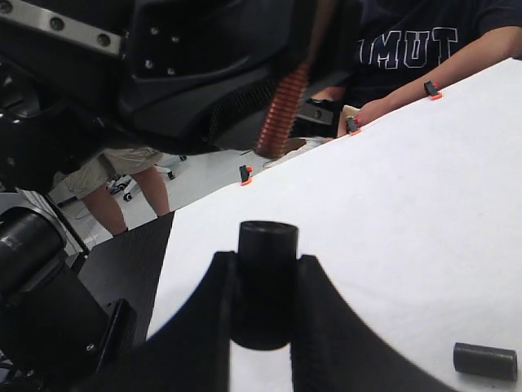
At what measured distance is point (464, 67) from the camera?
2.238 feet

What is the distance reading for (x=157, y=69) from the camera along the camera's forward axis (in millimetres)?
119

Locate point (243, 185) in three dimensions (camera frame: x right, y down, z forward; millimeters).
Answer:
(-30, 10, 656)

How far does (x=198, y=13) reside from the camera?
0.114 m

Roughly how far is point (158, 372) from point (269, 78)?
0.069m

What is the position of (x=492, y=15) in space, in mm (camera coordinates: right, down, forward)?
(410, -291, 720)

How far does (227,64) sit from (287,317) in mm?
68

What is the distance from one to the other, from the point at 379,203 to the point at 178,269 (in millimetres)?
267

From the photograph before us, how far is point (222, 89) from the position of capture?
0.108 meters

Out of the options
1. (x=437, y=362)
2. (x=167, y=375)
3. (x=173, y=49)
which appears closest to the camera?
(x=167, y=375)

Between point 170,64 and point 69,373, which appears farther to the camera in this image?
point 69,373

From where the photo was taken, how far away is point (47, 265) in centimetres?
42.0

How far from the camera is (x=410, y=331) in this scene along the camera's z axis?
295mm

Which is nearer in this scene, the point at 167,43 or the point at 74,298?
the point at 167,43

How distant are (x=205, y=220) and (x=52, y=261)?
0.227m

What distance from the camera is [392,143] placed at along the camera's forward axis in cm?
54.8

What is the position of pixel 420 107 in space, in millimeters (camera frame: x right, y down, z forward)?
(237, -107, 606)

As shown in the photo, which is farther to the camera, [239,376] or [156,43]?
[239,376]

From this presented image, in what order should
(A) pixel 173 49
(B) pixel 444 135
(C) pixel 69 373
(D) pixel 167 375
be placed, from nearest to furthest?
(D) pixel 167 375
(A) pixel 173 49
(C) pixel 69 373
(B) pixel 444 135

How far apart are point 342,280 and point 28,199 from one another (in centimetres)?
33.5

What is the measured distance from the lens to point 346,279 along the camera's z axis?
1.209 feet

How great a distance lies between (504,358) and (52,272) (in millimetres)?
404

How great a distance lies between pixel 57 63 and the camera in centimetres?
12.4
